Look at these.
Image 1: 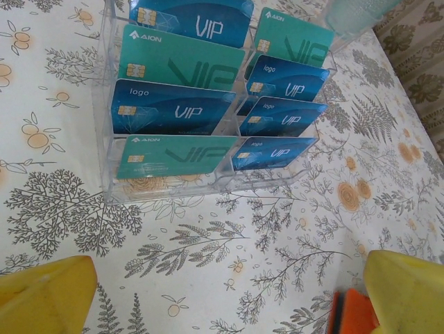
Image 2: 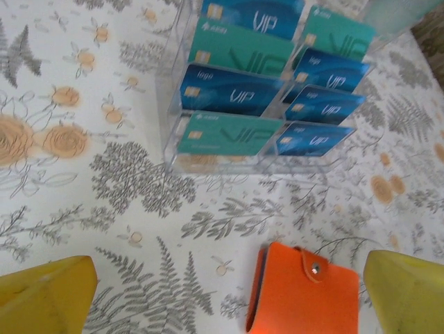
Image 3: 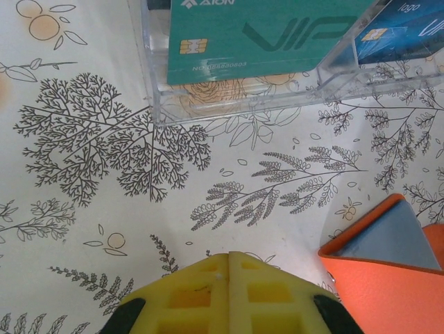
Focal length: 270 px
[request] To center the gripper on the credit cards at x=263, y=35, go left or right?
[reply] Confirmed: right.
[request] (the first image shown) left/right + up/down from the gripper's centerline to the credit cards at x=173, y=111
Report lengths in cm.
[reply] I'd say 3.8 centimetres to the left and 2.3 centimetres up.
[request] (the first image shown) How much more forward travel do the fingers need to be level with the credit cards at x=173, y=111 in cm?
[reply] 12.2 centimetres from the fingertips.
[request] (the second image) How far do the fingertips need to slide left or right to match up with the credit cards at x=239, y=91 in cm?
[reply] 1.0 centimetres to the right or so.
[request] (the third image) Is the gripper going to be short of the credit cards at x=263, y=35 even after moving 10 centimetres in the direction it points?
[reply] no
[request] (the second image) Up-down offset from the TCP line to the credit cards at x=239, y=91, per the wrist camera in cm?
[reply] Roughly 3.1 centimetres up.
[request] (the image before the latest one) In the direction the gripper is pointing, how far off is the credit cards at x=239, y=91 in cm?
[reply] 15.6 centimetres forward.
